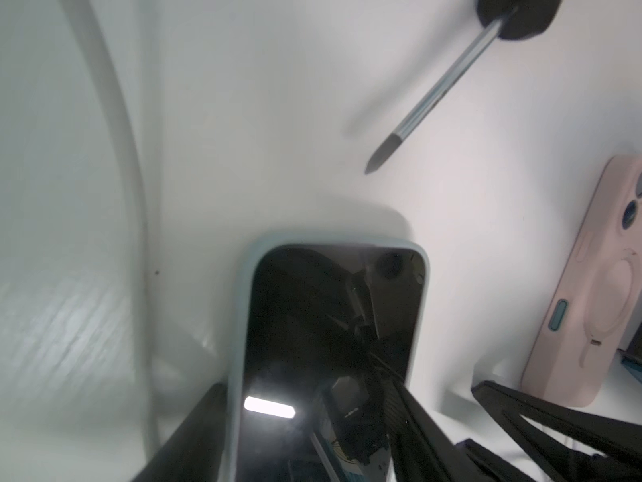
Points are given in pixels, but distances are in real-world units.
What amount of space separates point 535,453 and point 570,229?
11.5 cm

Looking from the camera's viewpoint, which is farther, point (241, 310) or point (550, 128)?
point (550, 128)

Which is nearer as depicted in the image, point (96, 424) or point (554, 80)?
point (96, 424)

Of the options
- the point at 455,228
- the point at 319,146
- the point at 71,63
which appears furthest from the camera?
the point at 455,228

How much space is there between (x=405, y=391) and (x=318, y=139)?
79 mm

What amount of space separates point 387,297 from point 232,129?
78mm

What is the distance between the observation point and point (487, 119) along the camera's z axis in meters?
0.12

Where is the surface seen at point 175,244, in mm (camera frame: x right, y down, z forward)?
(-43, 1, 77)

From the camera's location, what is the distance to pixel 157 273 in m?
0.08

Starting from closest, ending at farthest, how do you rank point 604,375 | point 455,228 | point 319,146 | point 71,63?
point 71,63, point 319,146, point 455,228, point 604,375

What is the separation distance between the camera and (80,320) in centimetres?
7.0

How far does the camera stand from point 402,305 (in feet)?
0.36

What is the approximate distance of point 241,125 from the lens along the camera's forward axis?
78mm

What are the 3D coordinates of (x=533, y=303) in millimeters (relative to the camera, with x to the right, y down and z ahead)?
(122, 34, 164)

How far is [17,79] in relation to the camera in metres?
0.06

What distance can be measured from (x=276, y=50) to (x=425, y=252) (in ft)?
0.29

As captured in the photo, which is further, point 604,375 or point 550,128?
point 604,375

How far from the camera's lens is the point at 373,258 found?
0.10 metres

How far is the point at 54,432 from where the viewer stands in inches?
2.86

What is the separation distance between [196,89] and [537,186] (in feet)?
0.53

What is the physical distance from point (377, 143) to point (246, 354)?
3.19 inches

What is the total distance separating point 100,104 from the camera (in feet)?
0.21

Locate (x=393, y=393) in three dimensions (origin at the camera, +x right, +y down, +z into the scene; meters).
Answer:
(0.022, 0.045, 0.086)
